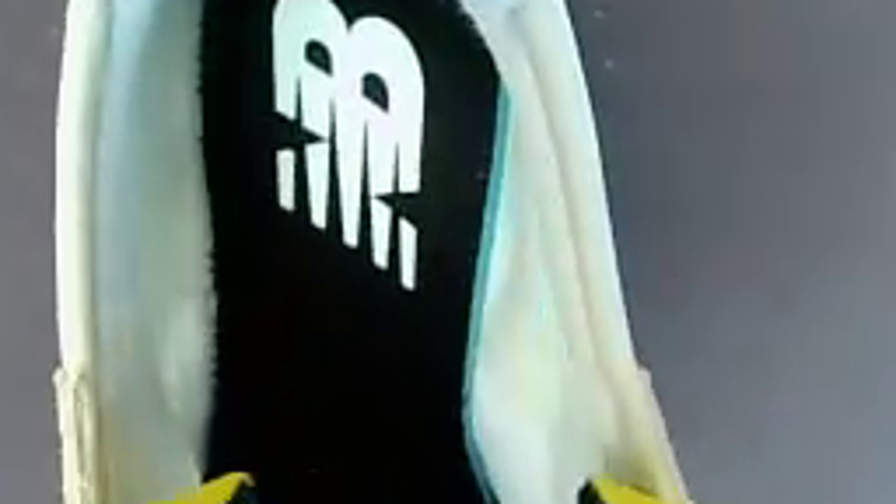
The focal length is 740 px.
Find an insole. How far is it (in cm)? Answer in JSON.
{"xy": [351, 96], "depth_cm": 13.5}
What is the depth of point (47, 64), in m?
0.17
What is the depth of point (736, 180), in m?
0.19
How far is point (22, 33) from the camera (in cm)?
16.7
